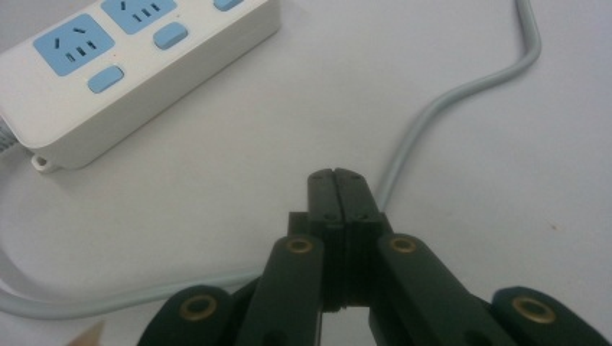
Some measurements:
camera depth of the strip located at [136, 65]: 168 mm.
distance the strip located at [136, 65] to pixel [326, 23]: 127 mm.
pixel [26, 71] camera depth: 166 mm.
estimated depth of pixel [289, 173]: 178 mm.
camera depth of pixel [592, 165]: 182 mm.
